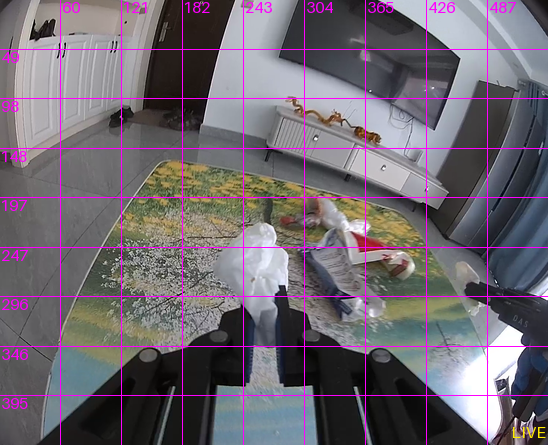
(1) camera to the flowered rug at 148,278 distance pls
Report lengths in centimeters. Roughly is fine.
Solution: 20cm, roughly.
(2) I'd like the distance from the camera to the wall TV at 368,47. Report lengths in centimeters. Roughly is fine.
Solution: Its depth is about 133cm.
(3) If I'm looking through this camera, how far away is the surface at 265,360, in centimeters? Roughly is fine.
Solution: Somewhere near 18cm.
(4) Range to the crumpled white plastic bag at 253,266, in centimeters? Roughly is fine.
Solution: About 12cm from the camera.
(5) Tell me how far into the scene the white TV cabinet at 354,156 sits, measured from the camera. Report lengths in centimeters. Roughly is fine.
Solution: 169cm.
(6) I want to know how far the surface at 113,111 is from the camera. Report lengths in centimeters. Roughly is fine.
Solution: Depth: 180cm.
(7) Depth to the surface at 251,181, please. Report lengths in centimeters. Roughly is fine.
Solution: 43cm.
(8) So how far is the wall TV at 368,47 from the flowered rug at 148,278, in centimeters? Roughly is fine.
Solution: Roughly 207cm in a straight line.
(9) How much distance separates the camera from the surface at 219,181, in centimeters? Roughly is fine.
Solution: About 39cm.
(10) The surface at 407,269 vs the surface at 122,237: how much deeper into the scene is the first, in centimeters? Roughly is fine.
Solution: My estimate is 7cm.
